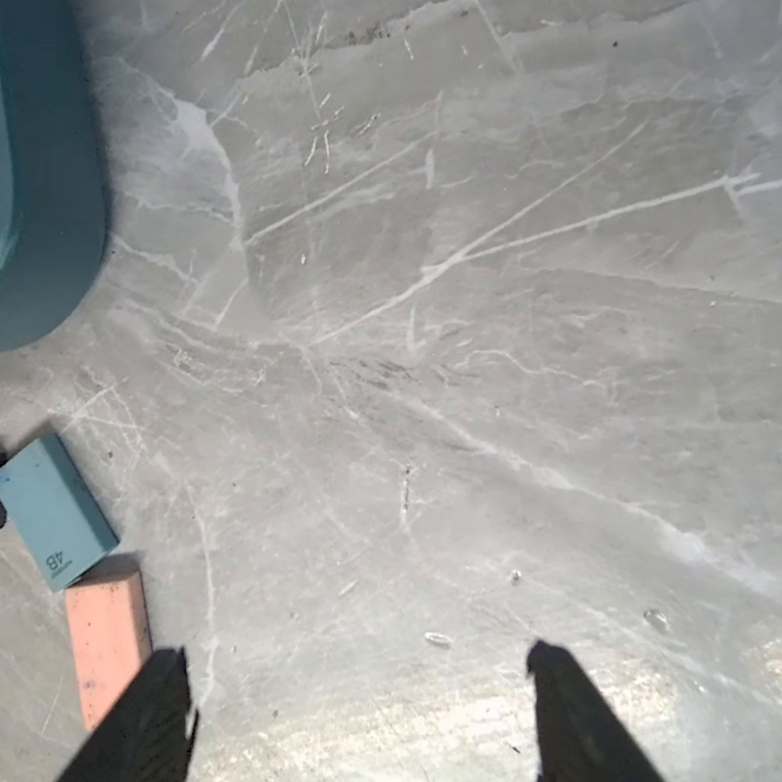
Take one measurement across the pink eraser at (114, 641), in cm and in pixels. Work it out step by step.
Real span ≈ 2.7 cm
Edges: (73, 648), (152, 635)
Span in the image = √((152 - 73)² + (648 - 635)²) = 80 px
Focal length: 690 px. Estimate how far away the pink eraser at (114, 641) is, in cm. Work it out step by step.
Distance from the camera = focal length × real span / span in the image = 690 × 2.7 / 80 = 23.3 cm
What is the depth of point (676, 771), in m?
0.200
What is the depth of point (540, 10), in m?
0.213
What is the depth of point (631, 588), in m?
0.204
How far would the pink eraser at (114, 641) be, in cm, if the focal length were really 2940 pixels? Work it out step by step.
Distance from the camera = focal length × real span / span in the image = 2940 × 2.7 / 80 = 99.2 cm
